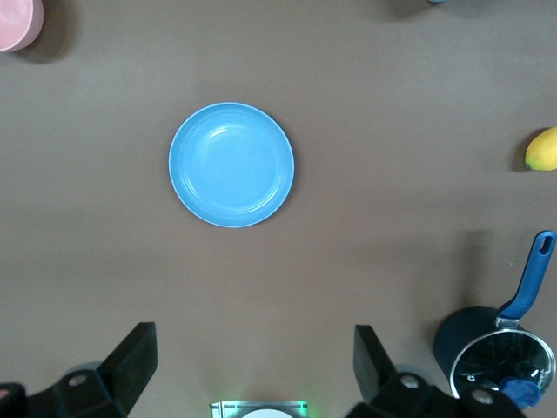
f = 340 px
(1) whats the distance to the blue plate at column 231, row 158 from the gripper fingers
Report lengths in centimetres. Leave out the unit.
Solution: 41.6
